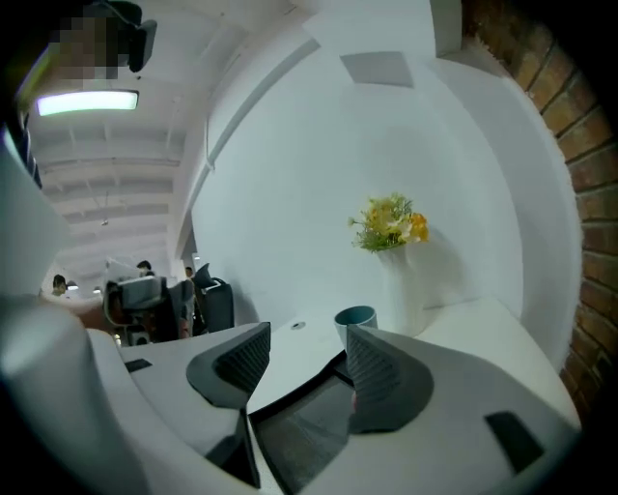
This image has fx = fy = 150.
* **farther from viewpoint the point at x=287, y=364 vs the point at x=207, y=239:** The point at x=207, y=239
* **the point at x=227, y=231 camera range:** 1021mm
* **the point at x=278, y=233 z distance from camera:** 697mm
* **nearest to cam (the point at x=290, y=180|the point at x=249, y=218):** The point at x=290, y=180
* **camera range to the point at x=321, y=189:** 535mm
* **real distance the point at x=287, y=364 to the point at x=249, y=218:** 760mm
